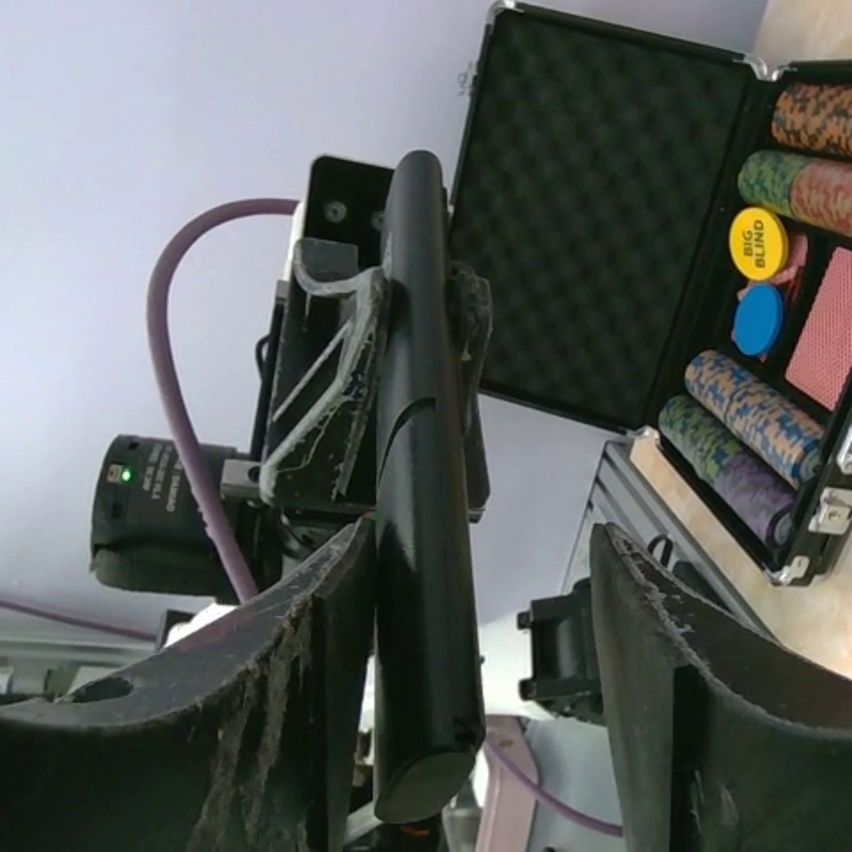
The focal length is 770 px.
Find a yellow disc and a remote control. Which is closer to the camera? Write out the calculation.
Yellow disc: at (758, 244), depth: about 53.0 cm
Remote control: at (423, 497), depth: about 13.1 cm
Compare the depths: 13.1 < 53.0
Closer: remote control
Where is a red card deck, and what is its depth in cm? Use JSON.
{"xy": [836, 327], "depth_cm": 45.8}
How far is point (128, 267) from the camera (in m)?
0.655
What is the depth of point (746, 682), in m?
0.076
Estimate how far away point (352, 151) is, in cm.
65.2
